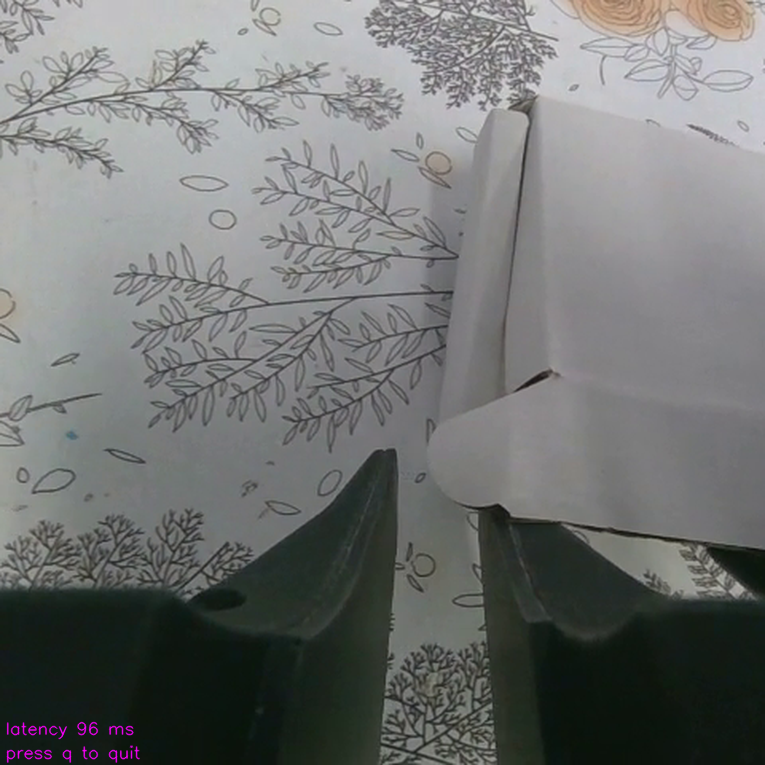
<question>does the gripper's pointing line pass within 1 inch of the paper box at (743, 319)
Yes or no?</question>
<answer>no</answer>
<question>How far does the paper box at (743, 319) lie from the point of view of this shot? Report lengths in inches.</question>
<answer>approx. 5.3 inches</answer>
